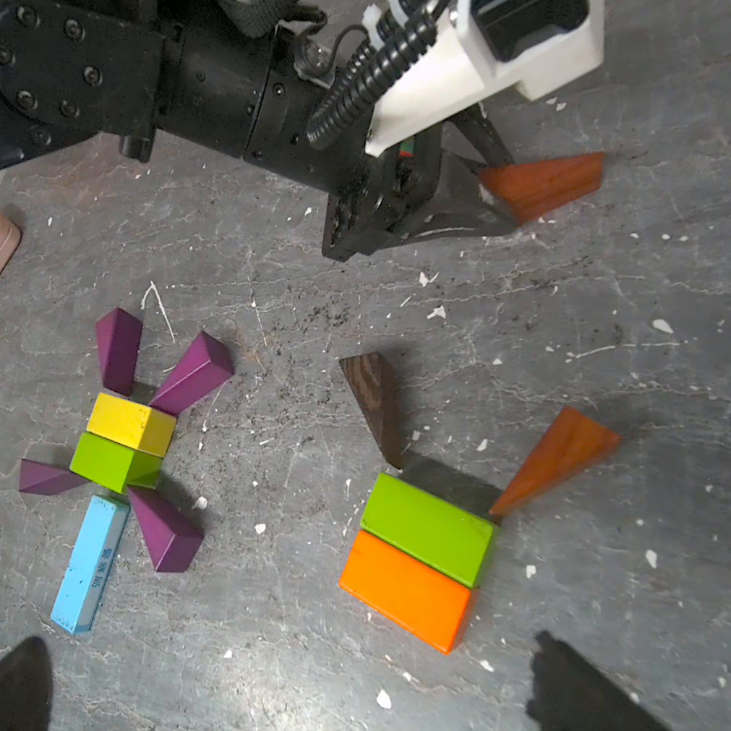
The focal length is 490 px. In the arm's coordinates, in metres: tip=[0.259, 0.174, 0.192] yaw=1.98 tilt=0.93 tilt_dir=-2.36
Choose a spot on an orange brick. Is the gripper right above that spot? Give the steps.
Orange brick: pixel (405, 588)
Spot straight below the gripper: (449, 624)
Gap right in the image ≈ -0.020 m
Gap up in the image ≈ 0.014 m
Image right, in the arm's axes = (cos(yaw), sin(yaw)) = (cos(1.98), sin(1.98)) = (-0.398, 0.917)
Image up, in the arm's axes = (-sin(yaw), cos(yaw)) = (-0.917, -0.398)
Move = gap right · image right + gap up · image up = -0.020 · (-0.398, 0.917) + 0.014 · (-0.917, -0.398) = (-0.005, -0.024) m
Goal = tip + move = (0.259, 0.174) + (-0.005, -0.024) = (0.254, 0.150) m
Length of the move = √((-0.005)² + (-0.024)²) = 0.025 m
Lined up (within 0.02 m)? 0.025 ≥ 0.02, so no
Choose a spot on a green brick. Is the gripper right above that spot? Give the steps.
Green brick: pixel (115, 463)
Spot straight below the gripper: (449, 624)
Gap right in the image ≈ -0.221 m
Gap up in the image ≈ 0.091 m
Image right, in the arm's axes = (cos(yaw), sin(yaw)) = (cos(1.98), sin(1.98)) = (-0.398, 0.917)
Image up, in the arm's axes = (-sin(yaw), cos(yaw)) = (-0.917, -0.398)
Move = gap right · image right + gap up · image up = -0.221 · (-0.398, 0.917) + 0.091 · (-0.917, -0.398) = (0.005, -0.239) m
Goal = tip + move = (0.259, 0.174) + (0.005, -0.239) = (0.264, -0.065) m
Length of the move = √(0.005² + (-0.239)²) = 0.239 m
Lined up (within 0.02 m)? 0.239 ≥ 0.02, so no
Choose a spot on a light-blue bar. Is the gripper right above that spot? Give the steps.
Light-blue bar: pixel (90, 563)
Spot straight below the gripper: (449, 624)
Gap right in the image ≈ -0.251 m
Gap up in the image ≈ 0.030 m
Image right, in the arm's axes = (cos(yaw), sin(yaw)) = (cos(1.98), sin(1.98)) = (-0.398, 0.917)
Image up, in the arm's axes = (-sin(yaw), cos(yaw)) = (-0.917, -0.398)
Move = gap right · image right + gap up · image up = -0.251 · (-0.398, 0.917) + 0.030 · (-0.917, -0.398) = (0.072, -0.242) m
Goal = tip + move = (0.259, 0.174) + (0.072, -0.242) = (0.331, -0.068) m
Length of the move = √(0.072² + (-0.242)²) = 0.252 m
Lined up (within 0.02 m)? 0.252 ≥ 0.02, so no
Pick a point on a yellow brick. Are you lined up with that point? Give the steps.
Yellow brick: pixel (132, 421)
Spot straight below the gripper: (449, 624)
Gap right in the image ≈ -0.209 m
Gap up in the image ≈ 0.118 m
Image right, in the arm's axes = (cos(yaw), sin(yaw)) = (cos(1.98), sin(1.98)) = (-0.398, 0.917)
Image up, in the arm's axes = (-sin(yaw), cos(yaw)) = (-0.917, -0.398)
Move = gap right · image right + gap up · image up = -0.209 · (-0.398, 0.917) + 0.118 · (-0.917, -0.398) = (-0.025, -0.239) m
Goal = tip + move = (0.259, 0.174) + (-0.025, -0.239) = (0.234, -0.065) m
Length of the move = √((-0.025)² + (-0.239)²) = 0.240 m
Lined up (within 0.02 m)? 0.240 ≥ 0.02, so no
